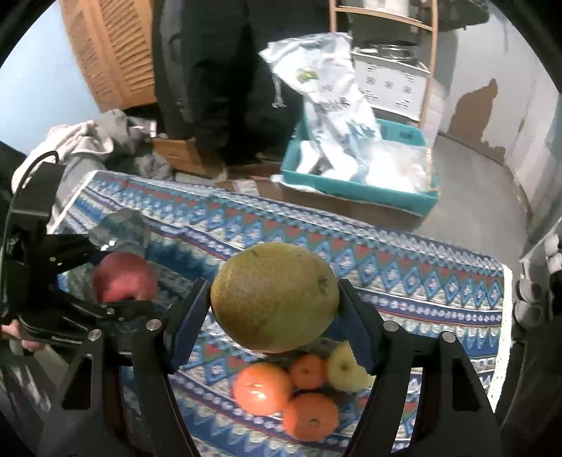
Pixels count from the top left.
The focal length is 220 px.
From the camera, how far is point (x=351, y=112) (mm)? 448 millimeters
Range to point (x=416, y=199) (mm)? 365 millimeters
Point (x=255, y=80): less than 300 millimeters from camera? Write 1 for yes and 0 for no. 0
